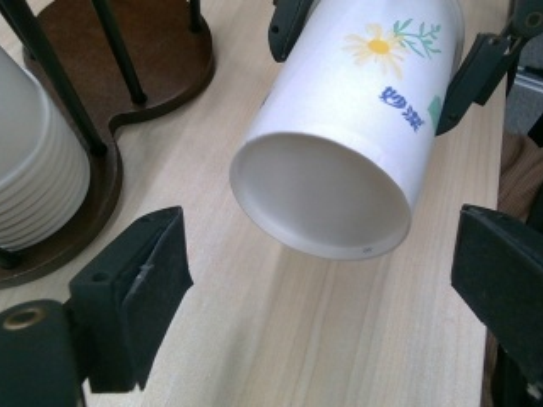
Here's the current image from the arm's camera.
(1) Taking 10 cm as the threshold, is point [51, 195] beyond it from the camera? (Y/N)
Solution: Y
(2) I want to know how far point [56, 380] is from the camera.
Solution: approx. 5.0 cm
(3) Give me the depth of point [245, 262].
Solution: approx. 18.6 cm
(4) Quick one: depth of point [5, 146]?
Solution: approx. 12.8 cm
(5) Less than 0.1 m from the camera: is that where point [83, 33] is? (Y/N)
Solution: N
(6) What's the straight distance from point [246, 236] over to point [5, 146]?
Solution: approx. 10.7 cm
